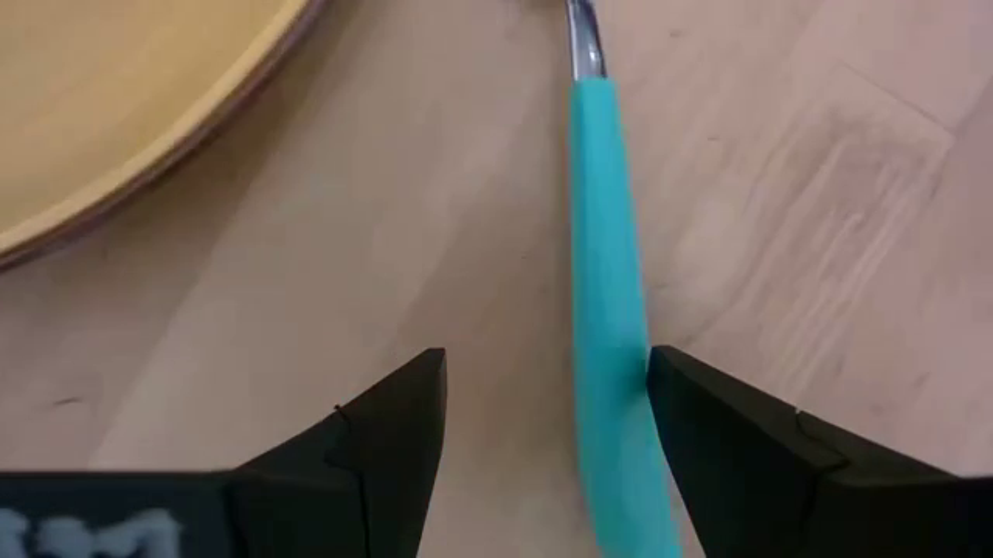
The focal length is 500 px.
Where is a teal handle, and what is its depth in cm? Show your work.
Location: (622, 464)
Endpoints: (573, 326), (645, 316)
Apparent size = √((645 − 573)² + (326 − 316)²) = 73 px
Physical size ≈ 1.6 cm
Distance = focal length × physical size / apparent size = 500 × 1.6 / 73 = 11.0 cm
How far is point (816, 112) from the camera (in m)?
0.123
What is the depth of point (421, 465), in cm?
8.3
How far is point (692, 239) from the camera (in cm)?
12.1
